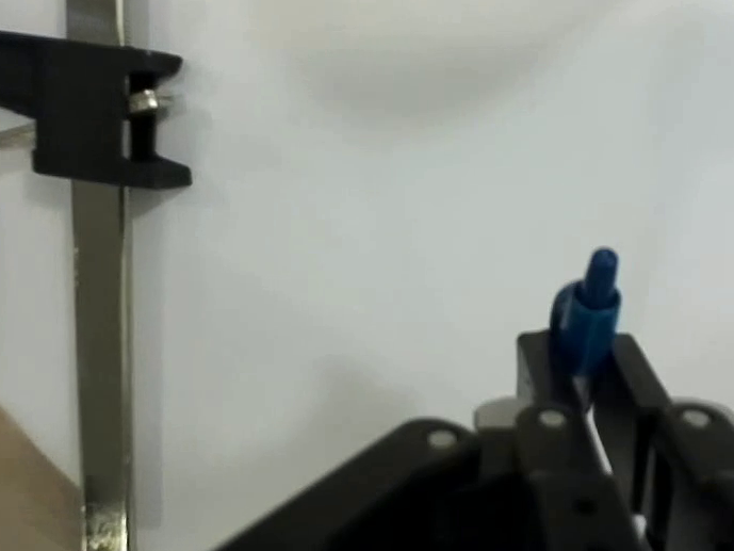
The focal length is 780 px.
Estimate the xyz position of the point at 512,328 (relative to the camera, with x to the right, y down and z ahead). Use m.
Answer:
(0.045, 0.016, 0.238)

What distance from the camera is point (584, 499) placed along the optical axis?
9.6 centimetres

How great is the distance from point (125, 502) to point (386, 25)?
17.4cm

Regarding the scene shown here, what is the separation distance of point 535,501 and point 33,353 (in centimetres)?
22.0

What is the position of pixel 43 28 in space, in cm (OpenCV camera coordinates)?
(-9.7, -7.5, 24.8)

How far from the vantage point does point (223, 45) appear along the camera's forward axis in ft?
0.78

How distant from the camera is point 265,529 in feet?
0.33

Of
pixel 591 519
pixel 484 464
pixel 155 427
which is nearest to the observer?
pixel 591 519

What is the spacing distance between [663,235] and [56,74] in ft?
0.59

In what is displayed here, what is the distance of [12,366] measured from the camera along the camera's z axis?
0.28 metres

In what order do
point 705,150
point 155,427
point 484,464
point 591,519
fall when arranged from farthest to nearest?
point 155,427 → point 705,150 → point 484,464 → point 591,519

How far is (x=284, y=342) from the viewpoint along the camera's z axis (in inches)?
10.00

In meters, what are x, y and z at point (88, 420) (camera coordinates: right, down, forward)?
(-0.089, 0.047, 0.260)

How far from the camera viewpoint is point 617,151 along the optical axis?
22.1cm

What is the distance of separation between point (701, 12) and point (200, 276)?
0.550 feet

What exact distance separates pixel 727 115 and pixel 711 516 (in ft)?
0.48

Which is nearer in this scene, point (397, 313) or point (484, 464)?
point (484, 464)

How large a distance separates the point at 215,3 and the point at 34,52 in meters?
0.05

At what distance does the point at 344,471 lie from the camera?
0.370ft

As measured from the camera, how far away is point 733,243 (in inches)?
8.65

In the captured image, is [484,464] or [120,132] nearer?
[484,464]

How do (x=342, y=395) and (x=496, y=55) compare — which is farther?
(x=342, y=395)

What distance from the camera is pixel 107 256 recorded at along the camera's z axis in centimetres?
24.5
